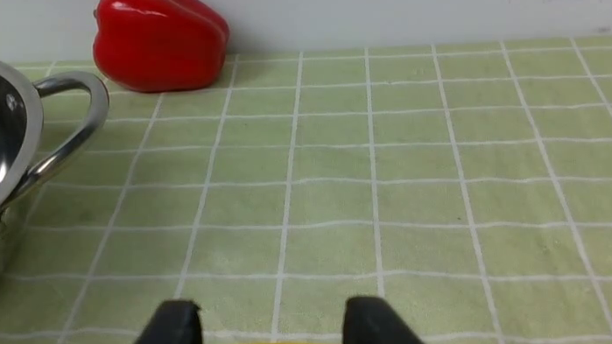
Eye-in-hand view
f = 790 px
How far does the camera sit from the spot at pixel (112, 115)? Use cm. Format: JSON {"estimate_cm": 51.1}
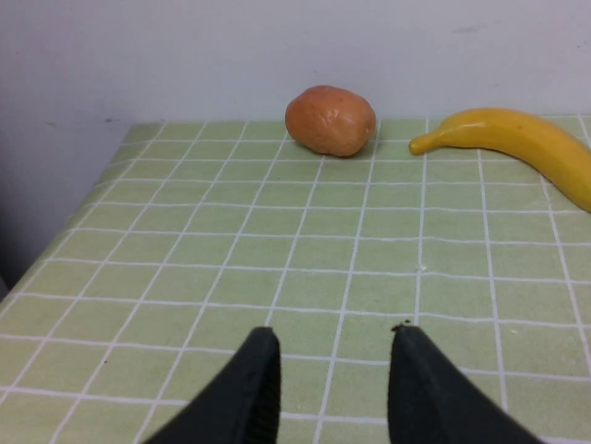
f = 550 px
How far does the camera sit from the spot at pixel (195, 89)? Use cm. Format: JSON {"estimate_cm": 59.0}
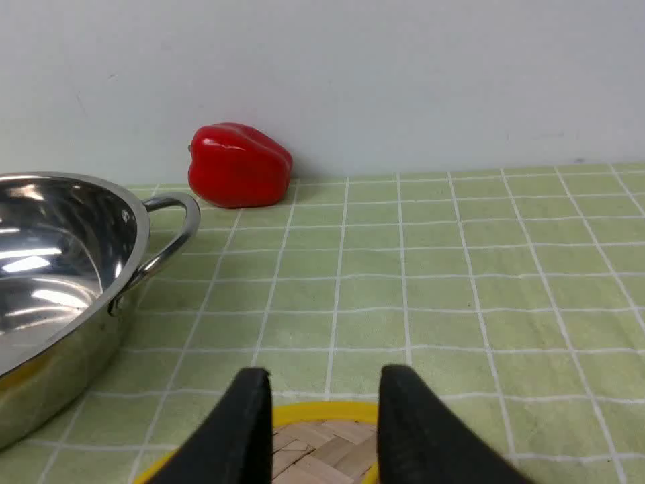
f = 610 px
How far does the camera sit from the spot at pixel (485, 304)? Use cm. Format: JSON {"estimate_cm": 38.3}
